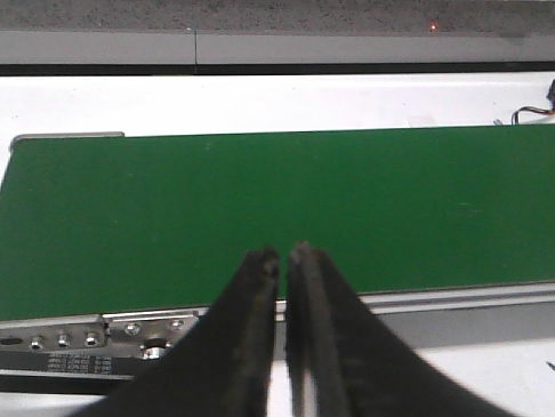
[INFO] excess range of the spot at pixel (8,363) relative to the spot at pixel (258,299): 207mm
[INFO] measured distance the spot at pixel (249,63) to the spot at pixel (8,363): 391mm
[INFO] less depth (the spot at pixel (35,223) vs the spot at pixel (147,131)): The spot at pixel (35,223)
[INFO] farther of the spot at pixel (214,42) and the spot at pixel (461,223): The spot at pixel (214,42)
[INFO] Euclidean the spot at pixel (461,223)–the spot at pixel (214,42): 323mm
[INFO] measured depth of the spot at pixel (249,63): 593mm
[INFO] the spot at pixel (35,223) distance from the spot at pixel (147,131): 186mm
